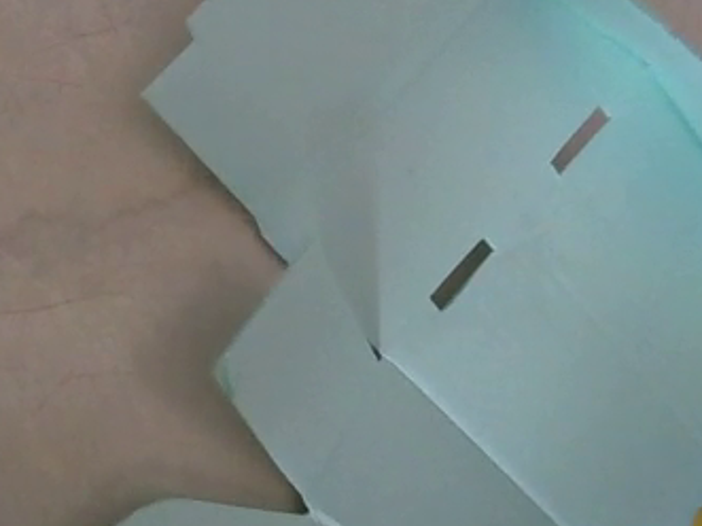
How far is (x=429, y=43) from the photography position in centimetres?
21.5

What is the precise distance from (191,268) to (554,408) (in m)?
0.109

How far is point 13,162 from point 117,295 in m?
0.034

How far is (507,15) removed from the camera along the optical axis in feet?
0.747

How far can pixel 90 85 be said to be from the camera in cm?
16.8

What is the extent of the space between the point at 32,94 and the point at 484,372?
12.8 cm

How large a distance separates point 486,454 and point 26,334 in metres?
0.119

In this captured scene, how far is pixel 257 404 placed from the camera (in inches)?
7.16

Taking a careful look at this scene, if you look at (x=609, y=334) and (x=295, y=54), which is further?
(x=609, y=334)

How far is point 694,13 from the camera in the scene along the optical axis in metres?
0.296

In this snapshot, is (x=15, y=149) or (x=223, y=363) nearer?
(x=15, y=149)

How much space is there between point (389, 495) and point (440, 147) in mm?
87

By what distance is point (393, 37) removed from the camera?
8.20 inches

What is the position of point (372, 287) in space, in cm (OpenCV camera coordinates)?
(0.5, 0.6, 20.2)

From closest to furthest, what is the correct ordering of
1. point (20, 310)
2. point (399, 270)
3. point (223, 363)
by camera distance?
1. point (20, 310)
2. point (223, 363)
3. point (399, 270)

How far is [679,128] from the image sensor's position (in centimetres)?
25.4

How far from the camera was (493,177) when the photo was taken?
22.4 cm

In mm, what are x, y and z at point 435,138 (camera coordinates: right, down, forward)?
(21, -32, 216)

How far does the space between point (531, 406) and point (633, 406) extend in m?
0.038

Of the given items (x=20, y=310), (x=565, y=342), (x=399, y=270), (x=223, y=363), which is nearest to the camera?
(x=20, y=310)

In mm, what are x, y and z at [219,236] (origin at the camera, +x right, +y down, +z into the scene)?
(-29, -6, 182)

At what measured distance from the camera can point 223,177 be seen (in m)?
0.183

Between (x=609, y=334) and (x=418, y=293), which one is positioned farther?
(x=609, y=334)
